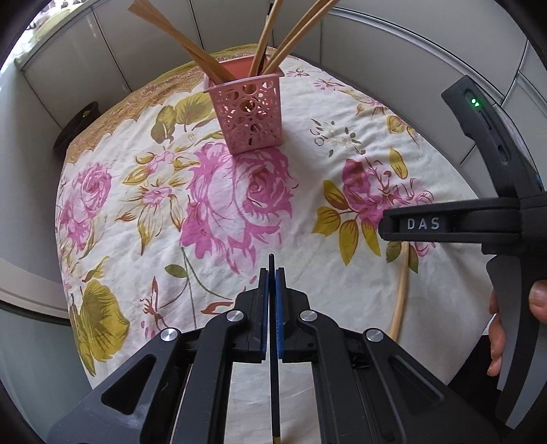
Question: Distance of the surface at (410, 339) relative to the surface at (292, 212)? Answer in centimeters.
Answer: 17.6

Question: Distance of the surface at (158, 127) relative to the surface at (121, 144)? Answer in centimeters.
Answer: 8.1

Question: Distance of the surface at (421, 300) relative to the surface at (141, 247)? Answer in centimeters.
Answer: 30.3

